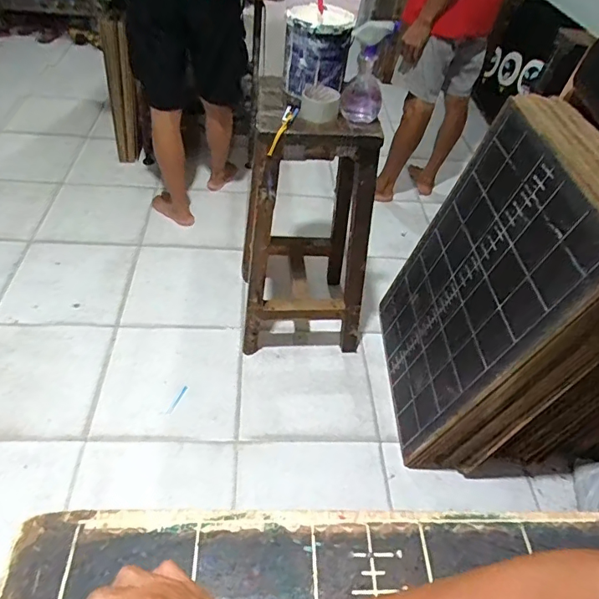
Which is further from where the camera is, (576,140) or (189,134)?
(189,134)

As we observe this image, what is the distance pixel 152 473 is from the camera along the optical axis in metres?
1.23

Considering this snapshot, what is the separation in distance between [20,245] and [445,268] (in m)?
1.58

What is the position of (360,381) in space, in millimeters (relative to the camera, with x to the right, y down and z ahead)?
(193, 258, 1487)

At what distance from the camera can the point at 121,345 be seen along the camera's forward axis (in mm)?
1487

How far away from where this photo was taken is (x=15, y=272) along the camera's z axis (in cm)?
168.7

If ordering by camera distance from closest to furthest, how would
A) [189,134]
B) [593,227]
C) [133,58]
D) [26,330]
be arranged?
[593,227] → [26,330] → [133,58] → [189,134]

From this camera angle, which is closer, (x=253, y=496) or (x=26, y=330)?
(x=253, y=496)

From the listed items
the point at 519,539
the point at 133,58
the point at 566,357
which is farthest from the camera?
the point at 133,58

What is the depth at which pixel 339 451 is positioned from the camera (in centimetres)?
133.0

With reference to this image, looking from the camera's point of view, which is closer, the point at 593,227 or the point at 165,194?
the point at 593,227

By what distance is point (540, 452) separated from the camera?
1301 millimetres

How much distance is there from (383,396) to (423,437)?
0.709ft

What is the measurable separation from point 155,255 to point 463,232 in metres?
1.12

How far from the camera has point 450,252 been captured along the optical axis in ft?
4.33

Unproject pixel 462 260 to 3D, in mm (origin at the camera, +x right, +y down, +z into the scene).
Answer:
(423, -101, 1232)

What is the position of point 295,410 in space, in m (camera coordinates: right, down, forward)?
(-0.011, 0.329, 1.409)

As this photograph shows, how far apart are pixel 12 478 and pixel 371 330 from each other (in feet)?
3.75

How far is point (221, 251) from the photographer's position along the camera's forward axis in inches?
70.68

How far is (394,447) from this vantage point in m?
1.34

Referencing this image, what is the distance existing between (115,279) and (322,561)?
5.289ft

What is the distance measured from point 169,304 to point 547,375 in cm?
115.5

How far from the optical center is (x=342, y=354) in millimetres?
1559
